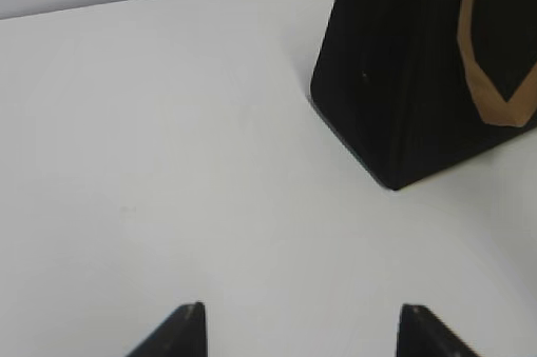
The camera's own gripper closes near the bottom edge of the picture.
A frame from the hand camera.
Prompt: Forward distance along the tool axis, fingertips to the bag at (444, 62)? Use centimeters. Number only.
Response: 29.4

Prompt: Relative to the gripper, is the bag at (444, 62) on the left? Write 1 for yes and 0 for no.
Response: 0

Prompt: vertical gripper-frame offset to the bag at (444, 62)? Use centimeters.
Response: up 3.2

